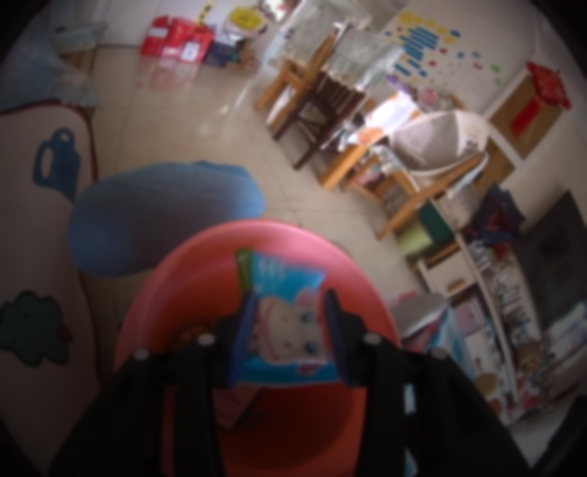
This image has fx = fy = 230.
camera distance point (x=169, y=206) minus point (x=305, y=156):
-106.7 cm.
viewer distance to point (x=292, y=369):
9.5 cm.
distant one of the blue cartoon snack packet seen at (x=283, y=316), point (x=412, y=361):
The blue cartoon snack packet seen at (x=283, y=316).
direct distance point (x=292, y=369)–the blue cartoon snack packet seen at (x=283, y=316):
2.8 cm.
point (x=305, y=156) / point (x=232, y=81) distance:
148.8 cm.
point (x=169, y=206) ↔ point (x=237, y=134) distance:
125.6 cm.
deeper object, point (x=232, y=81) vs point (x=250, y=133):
Point (x=232, y=81).
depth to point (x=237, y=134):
127.1 cm.
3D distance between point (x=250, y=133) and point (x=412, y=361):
151.5 cm.
